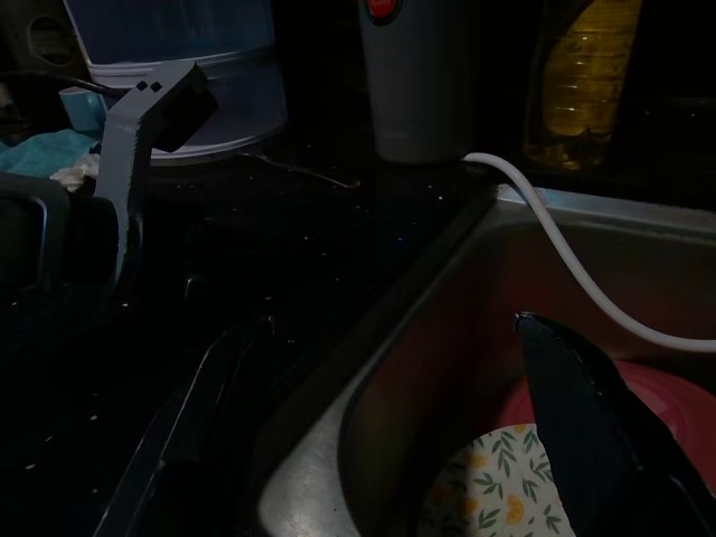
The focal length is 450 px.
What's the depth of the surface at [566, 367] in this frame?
8.6cm

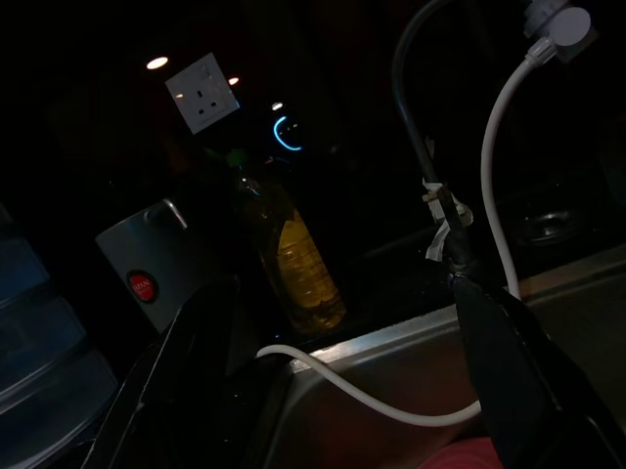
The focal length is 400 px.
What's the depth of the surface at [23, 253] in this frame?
56.8cm

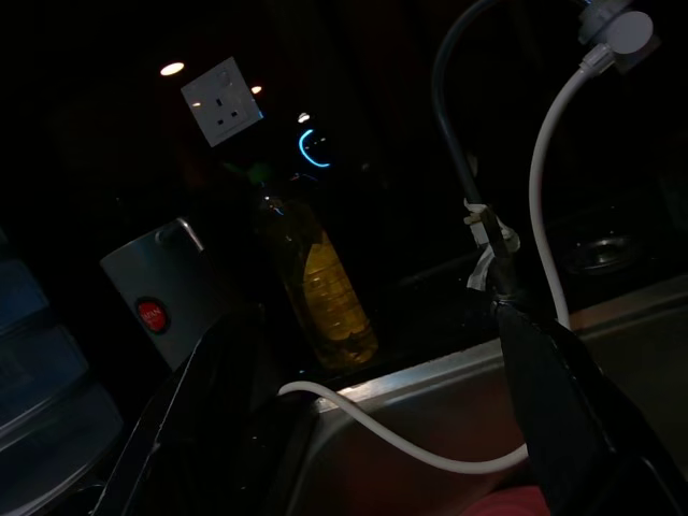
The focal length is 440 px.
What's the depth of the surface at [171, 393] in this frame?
7.3cm

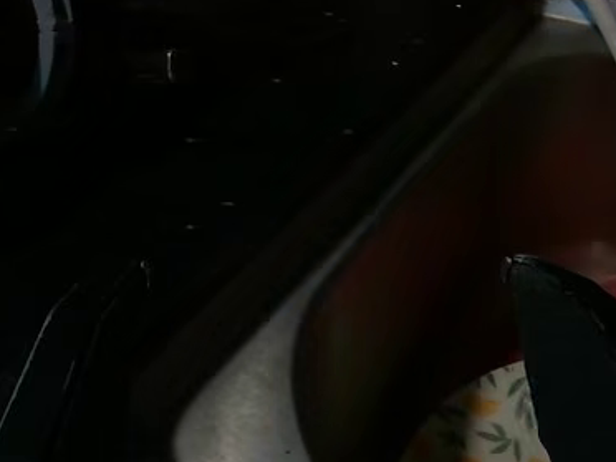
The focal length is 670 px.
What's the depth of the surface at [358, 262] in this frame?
27.9cm

